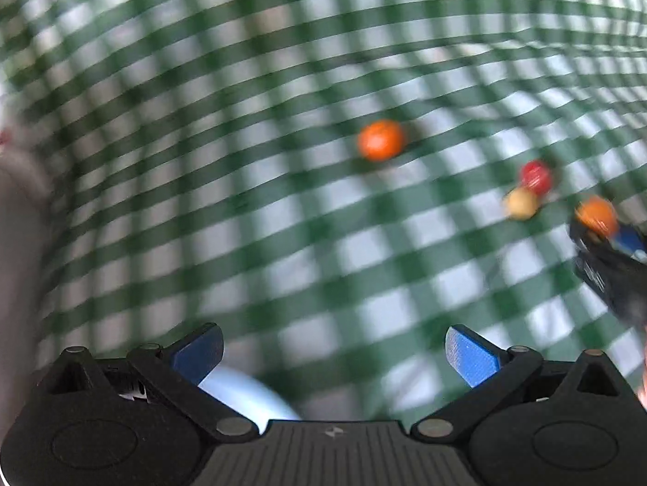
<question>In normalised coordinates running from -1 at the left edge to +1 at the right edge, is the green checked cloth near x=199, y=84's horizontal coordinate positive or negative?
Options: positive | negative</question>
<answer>negative</answer>
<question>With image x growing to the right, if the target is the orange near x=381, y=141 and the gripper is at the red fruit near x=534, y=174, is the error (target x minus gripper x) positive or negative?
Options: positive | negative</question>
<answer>negative</answer>
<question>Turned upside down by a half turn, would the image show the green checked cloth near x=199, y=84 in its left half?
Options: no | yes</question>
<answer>no</answer>
